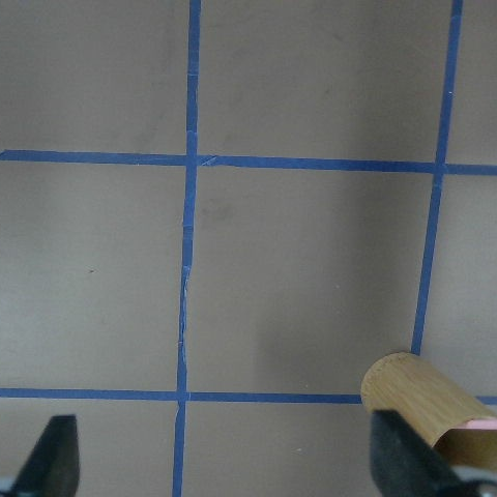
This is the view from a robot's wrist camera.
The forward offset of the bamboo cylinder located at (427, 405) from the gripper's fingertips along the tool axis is 0.233 m.
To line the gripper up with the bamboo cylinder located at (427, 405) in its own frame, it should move 0.189 m right and 0.100 m down.
